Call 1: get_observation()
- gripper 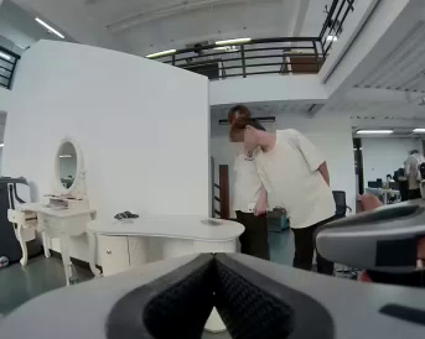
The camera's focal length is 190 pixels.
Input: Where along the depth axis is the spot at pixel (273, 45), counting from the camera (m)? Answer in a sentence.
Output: I'd say 3.24 metres.
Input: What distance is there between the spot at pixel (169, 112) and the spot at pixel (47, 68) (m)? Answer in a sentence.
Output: It's about 2.54 metres.
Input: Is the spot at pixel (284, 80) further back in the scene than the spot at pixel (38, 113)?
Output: Yes
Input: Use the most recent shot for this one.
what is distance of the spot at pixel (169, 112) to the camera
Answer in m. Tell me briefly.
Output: 1.72 metres or so.
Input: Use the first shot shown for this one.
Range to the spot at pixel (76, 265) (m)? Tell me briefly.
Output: About 1.91 metres from the camera.
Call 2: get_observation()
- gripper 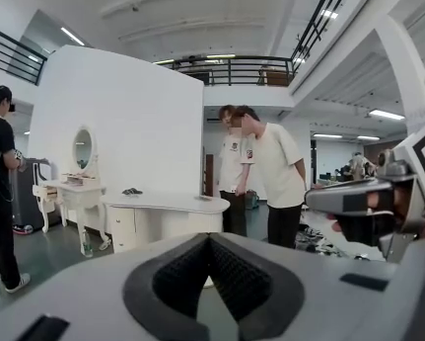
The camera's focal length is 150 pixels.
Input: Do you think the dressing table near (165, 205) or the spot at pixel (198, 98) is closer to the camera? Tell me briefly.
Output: The dressing table near (165, 205), I think.
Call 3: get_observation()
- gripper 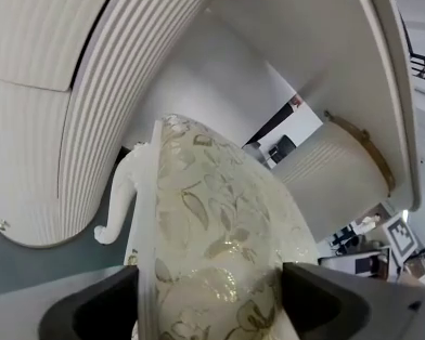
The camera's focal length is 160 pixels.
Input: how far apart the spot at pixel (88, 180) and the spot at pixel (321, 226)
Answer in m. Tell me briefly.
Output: Around 0.57 metres.
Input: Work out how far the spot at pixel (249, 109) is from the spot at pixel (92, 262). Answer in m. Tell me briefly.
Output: 0.77 metres or so.
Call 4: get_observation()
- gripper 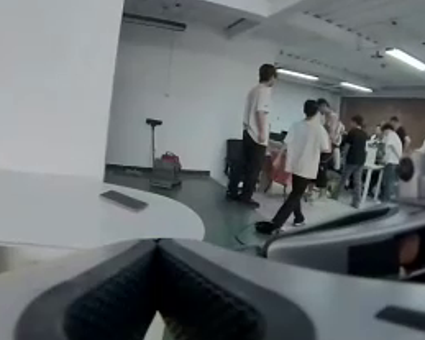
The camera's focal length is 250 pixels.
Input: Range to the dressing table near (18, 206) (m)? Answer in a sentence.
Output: The camera is 0.74 metres from the dressing table near (18, 206).
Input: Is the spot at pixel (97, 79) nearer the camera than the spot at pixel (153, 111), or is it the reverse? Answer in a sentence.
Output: The closer one is the spot at pixel (97, 79).
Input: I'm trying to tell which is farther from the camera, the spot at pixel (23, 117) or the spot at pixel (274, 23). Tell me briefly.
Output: Farther: the spot at pixel (274, 23)
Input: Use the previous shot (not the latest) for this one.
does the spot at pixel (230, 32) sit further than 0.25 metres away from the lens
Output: Yes
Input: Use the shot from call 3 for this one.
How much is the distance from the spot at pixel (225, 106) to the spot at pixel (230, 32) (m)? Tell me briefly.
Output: Roughly 0.26 metres.
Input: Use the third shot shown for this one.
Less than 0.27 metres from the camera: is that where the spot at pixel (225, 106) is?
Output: No
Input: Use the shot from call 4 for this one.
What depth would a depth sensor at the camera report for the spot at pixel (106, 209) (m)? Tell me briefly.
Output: Estimated at 0.90 metres.
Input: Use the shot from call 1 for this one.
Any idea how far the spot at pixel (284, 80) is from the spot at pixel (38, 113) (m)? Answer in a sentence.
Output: The distance is about 4.10 metres.
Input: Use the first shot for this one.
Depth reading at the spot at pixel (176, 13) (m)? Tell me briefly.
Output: Maybe 4.69 metres.
